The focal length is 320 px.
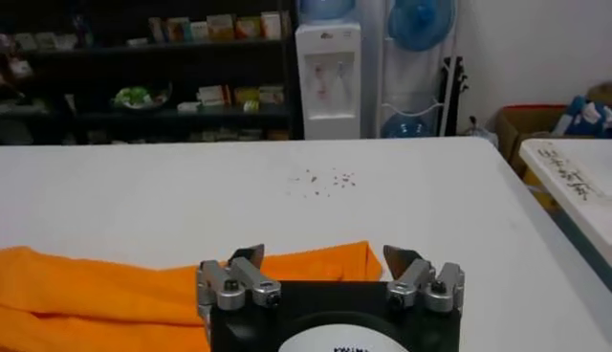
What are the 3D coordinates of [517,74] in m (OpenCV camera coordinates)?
(1.186, -0.605, 1.770)

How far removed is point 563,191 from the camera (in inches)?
15.98

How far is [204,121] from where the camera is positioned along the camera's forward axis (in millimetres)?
2084

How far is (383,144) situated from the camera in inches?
25.04

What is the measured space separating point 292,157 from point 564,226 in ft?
1.45

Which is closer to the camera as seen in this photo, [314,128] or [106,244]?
[106,244]

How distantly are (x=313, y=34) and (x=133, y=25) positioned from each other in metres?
1.21

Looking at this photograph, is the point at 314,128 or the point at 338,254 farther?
the point at 314,128

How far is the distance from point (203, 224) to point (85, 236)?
18.3 cm

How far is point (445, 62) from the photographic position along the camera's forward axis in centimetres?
167.6

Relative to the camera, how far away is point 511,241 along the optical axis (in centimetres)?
39.7

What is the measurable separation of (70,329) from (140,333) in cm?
8.5

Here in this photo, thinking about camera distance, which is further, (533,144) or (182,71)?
(182,71)

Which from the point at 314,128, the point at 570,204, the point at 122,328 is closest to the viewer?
the point at 122,328

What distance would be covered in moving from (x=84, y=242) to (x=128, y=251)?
0.08 m

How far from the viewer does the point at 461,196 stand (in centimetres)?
48.0

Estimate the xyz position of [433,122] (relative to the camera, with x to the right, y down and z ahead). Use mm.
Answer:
(686, -318, 1727)

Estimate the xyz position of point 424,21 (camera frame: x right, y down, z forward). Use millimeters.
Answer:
(468, -646, 1269)

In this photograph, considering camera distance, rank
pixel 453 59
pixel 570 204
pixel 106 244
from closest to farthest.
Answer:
1. pixel 570 204
2. pixel 106 244
3. pixel 453 59

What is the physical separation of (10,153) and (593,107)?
2.27m

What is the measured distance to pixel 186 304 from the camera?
1.163 feet

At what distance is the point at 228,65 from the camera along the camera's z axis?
1924 mm

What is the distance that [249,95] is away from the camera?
1.90 meters
